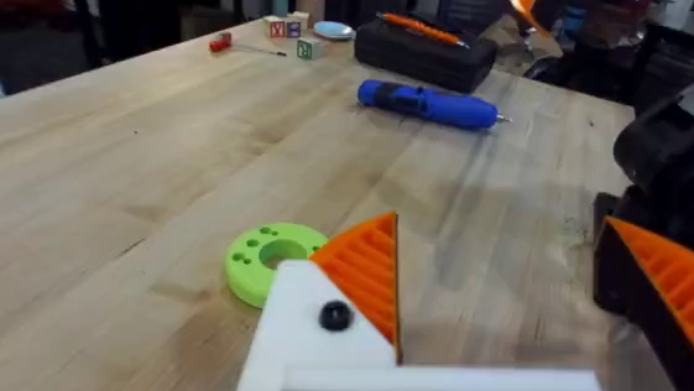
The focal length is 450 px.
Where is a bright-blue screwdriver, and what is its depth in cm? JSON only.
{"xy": [426, 103], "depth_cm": 65.5}
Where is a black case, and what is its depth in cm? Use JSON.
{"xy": [422, 52], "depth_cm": 77.6}
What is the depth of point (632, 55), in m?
1.742
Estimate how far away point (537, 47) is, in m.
1.648
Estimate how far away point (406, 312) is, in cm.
36.9
